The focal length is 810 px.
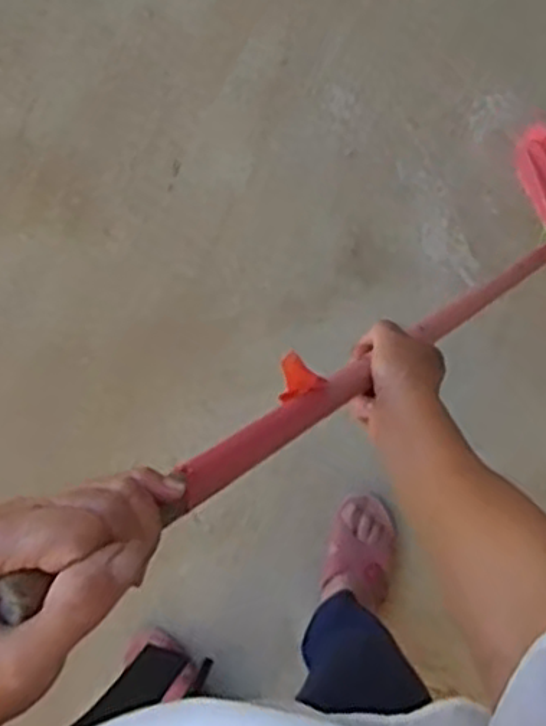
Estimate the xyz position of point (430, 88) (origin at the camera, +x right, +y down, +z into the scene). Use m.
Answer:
(0.250, -0.439, 1.224)

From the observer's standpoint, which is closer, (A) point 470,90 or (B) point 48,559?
(B) point 48,559

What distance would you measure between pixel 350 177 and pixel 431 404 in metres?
0.783

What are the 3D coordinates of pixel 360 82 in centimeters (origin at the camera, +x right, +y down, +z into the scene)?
(13.8, -44.8, 123.3)

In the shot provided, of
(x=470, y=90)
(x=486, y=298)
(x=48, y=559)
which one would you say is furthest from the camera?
(x=470, y=90)

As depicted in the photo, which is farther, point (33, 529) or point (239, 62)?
point (239, 62)

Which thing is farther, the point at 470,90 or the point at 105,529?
the point at 470,90

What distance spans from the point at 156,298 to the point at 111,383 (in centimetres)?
14.2

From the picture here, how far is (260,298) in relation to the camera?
1.238m

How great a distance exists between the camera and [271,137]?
4.073 ft

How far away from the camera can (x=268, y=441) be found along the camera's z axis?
1.576 feet

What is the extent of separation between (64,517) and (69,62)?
109.6 cm

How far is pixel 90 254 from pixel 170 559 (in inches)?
18.31

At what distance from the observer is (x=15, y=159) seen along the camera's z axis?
1.290 meters

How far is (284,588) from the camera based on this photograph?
1.231 meters

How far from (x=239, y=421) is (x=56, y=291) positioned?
0.352 m

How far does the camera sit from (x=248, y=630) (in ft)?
4.071

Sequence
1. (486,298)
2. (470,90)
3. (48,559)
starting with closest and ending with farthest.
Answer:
(48,559)
(486,298)
(470,90)

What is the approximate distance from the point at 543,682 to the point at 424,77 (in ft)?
3.553

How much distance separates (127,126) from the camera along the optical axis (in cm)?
126.1

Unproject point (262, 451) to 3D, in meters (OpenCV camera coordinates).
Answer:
(-0.004, 0.046, 0.476)

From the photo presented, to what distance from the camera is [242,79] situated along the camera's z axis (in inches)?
49.26

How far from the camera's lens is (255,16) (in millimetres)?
1248
